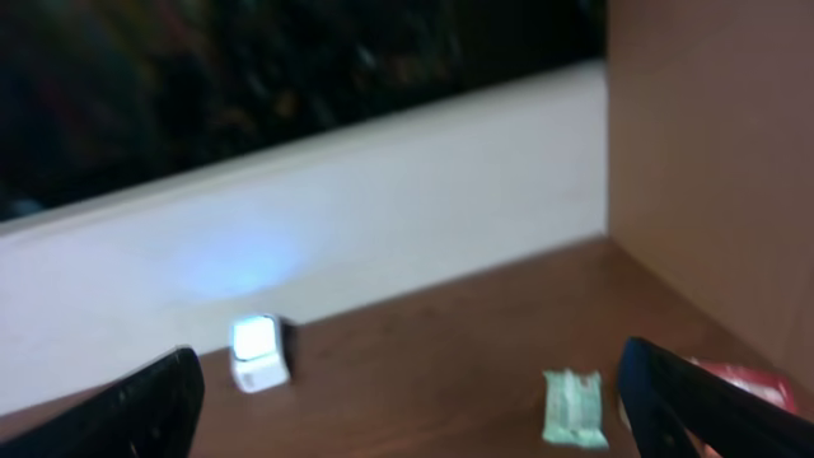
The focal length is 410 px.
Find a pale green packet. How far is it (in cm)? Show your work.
Pixel: (572, 428)
Edges: (546, 409), (600, 409)
Size in pixels = 600 − 546 = 54 px
True size ≈ 7.9 cm
Depth = focal length × true size ÷ size in pixels = 410 × 7.9 ÷ 54 = 60.0 cm
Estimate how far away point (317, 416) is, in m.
0.736
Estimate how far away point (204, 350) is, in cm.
89.8
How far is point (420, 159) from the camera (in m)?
0.789
